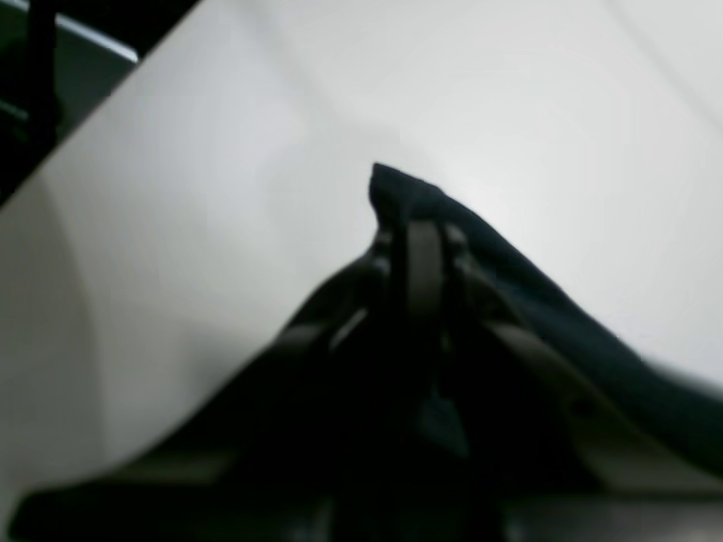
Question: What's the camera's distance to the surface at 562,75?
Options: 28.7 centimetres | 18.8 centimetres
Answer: 28.7 centimetres

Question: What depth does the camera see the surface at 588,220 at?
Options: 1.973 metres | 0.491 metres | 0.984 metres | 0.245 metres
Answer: 0.245 metres

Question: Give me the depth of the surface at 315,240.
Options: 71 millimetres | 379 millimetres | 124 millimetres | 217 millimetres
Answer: 217 millimetres

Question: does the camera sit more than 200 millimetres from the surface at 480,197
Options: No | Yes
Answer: Yes

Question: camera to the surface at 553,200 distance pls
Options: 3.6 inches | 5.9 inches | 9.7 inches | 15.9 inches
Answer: 9.7 inches

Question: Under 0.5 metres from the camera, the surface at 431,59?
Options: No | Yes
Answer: Yes

